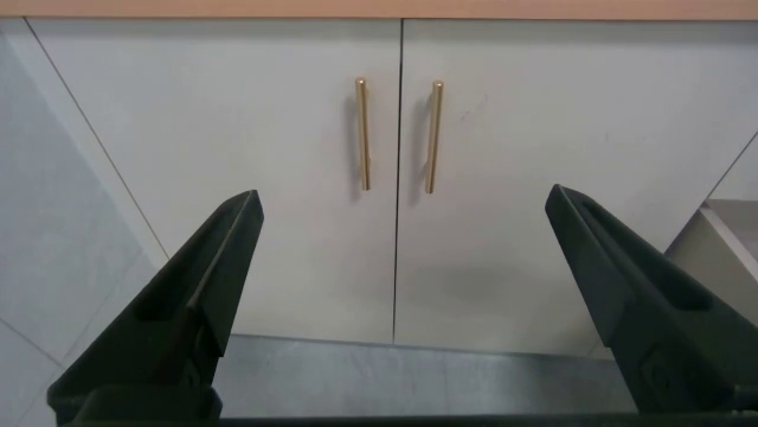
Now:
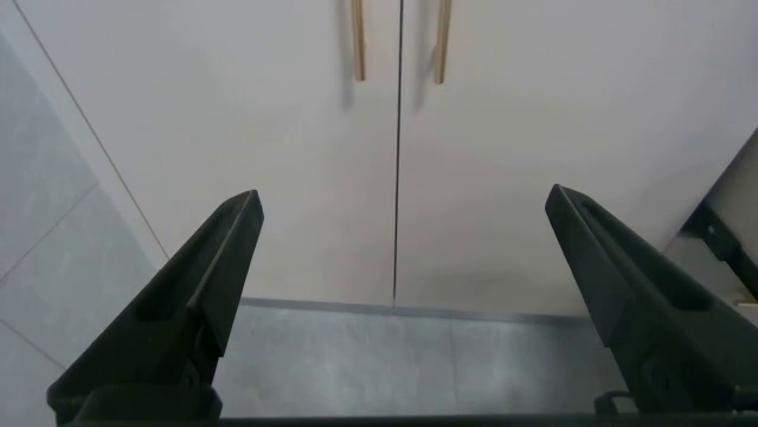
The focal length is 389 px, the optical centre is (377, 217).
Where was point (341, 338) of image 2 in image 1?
[346, 369]
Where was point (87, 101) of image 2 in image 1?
[136, 190]
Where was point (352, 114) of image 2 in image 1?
[358, 206]
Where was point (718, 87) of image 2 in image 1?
[659, 193]
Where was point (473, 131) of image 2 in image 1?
[459, 219]
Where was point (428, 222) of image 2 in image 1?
[422, 283]
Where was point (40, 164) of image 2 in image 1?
[98, 242]
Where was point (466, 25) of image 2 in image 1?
[451, 149]
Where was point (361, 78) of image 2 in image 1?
[367, 188]
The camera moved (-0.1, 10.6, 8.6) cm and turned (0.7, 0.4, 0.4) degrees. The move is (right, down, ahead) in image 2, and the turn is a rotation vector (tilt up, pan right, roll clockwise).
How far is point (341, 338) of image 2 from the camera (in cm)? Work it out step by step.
In image 1: (346, 369)
Lens distortion: small
Without the rotation = (346, 369) rotated by (-0.7, -0.4, -0.4) degrees = (344, 375)
Parallax in y = 375 − 338 = 37 px
Pixels from centre = 375 − 217 = 158 px
Depth = (focal length × move down − pixels from centre × move ahead) ÷ parallax = (389 × 10.6 − 158 × 8.6) ÷ 37 = (4123.4 − 1358.8) ÷ 37 = 2764.6 ÷ 37 = 74.7 cm
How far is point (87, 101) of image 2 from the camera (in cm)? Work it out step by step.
In image 1: (136, 190)
Lens distortion: small
Without the rotation = (136, 190) rotated by (-0.7, -0.4, -0.4) degrees = (132, 196)
Parallax in y = 196 − 101 = 95 px
Pixels from centre = 196 − 217 = -21 px
Depth = (focal length × move down − pixels from centre × move ahead) ÷ parallax = (389 × 10.6 − (-21) × 8.6) ÷ 95 = (4123.4 − (-180.6)) ÷ 95 = 4304 ÷ 95 = 45.3 cm
